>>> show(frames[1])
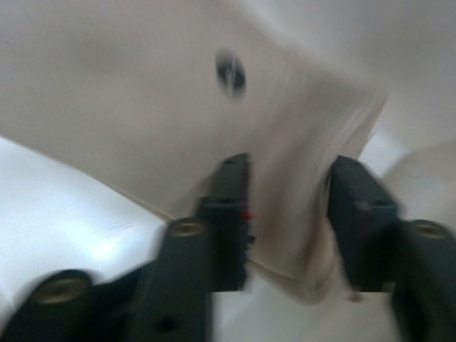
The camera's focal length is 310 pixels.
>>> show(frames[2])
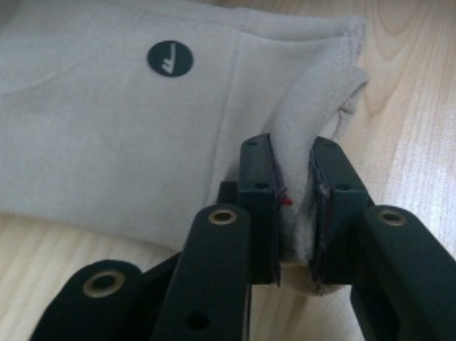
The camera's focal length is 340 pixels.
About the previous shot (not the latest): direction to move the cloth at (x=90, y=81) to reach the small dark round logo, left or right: right
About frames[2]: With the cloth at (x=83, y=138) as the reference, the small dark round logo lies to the right in the picture.
